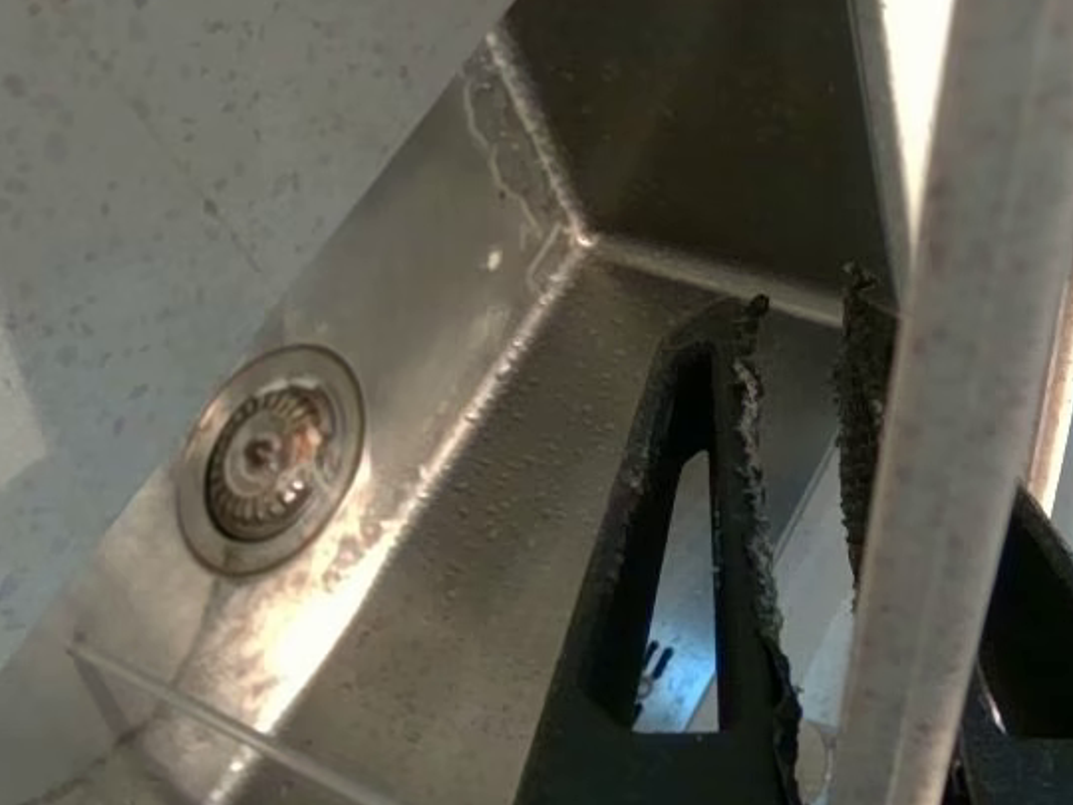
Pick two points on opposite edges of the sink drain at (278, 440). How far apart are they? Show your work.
Actual span: about 11.5 cm
Edges: (216, 566), (325, 349)
Span in pixels = sqrt((325 - 216)^2 + (566 - 349)^2) = 243 px
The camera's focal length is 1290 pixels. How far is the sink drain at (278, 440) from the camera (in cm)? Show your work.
Distance from the camera = focal length * actual span / span in pixels = 1290 * 11.5 / 243 = 61.0 cm
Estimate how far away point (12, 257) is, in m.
0.222
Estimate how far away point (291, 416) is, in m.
0.623
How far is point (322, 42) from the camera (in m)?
0.267
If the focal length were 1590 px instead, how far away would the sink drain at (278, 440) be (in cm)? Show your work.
Distance from the camera = focal length * actual span / span in pixels = 1590 * 11.5 / 243 = 75.2 cm
